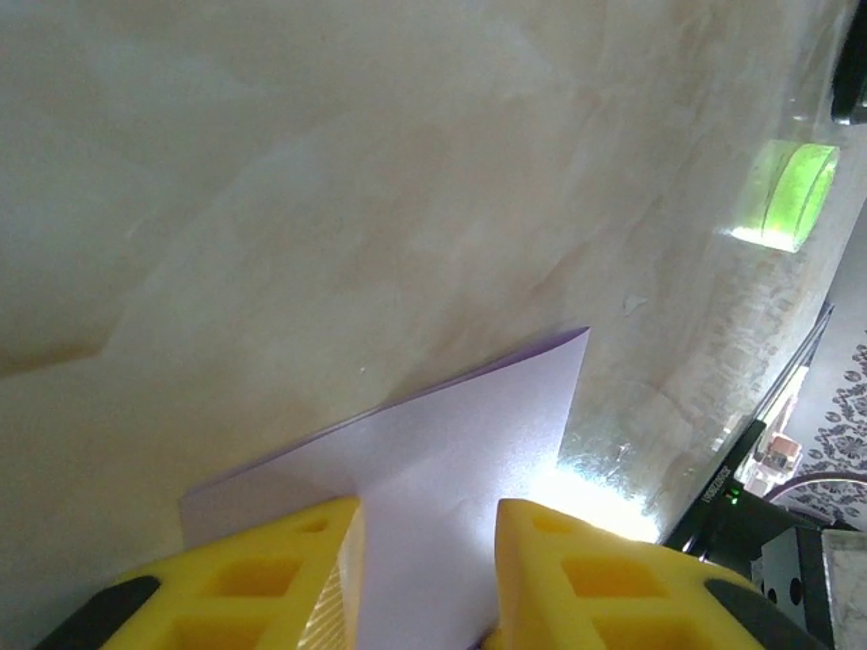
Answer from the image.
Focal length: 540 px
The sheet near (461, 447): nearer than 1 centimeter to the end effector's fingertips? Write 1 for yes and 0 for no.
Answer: 0
